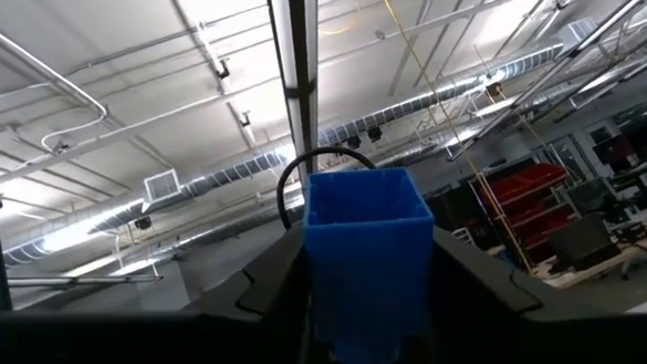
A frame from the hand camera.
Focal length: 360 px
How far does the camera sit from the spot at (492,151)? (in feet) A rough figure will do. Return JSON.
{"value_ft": 16}

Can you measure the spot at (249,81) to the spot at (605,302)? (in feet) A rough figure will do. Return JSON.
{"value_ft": 12}

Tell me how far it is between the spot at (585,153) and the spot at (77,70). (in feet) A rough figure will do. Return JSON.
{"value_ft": 19}

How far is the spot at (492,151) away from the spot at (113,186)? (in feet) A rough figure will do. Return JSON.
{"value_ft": 16}

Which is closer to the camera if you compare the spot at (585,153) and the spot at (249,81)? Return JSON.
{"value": "spot at (249,81)"}

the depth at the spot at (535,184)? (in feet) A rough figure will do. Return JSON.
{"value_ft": 15}

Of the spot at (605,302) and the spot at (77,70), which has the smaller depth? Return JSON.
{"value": "spot at (77,70)"}

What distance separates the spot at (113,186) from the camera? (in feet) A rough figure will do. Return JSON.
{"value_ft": 12}

